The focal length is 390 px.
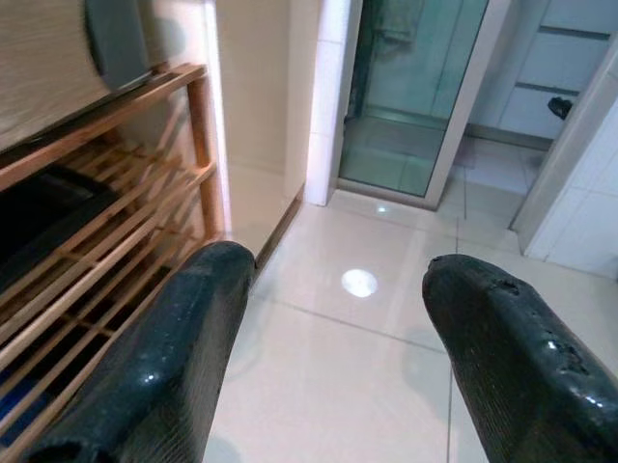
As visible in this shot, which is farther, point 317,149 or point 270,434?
point 317,149

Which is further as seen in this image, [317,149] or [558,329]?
[317,149]

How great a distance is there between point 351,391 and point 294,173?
1.943 feet

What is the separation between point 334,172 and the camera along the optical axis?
4.256ft

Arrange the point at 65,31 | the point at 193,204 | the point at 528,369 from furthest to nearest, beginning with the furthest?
the point at 193,204 > the point at 65,31 > the point at 528,369

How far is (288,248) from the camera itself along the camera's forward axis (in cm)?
115.8

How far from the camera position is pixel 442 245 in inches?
47.59

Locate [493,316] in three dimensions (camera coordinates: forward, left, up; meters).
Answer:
(0.071, -0.034, -0.017)

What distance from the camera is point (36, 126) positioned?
383 mm

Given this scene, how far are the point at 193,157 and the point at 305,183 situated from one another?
619 millimetres

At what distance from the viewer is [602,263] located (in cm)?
110.7

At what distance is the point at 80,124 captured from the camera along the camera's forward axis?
435mm

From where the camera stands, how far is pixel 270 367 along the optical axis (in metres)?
0.86

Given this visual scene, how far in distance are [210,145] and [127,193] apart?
0.16 meters

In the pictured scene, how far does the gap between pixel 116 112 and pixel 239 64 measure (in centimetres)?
26.2

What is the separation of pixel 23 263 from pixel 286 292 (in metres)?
0.63

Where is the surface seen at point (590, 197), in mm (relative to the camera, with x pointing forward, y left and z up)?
(1012, -742, 77)

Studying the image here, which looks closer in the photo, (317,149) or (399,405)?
(399,405)

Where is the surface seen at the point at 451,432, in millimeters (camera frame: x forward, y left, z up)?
(782, -292, -416)

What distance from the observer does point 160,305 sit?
0.07 m

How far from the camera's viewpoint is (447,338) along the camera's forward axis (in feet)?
0.30

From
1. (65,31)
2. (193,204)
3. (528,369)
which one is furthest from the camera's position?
(193,204)

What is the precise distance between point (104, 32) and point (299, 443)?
0.74m
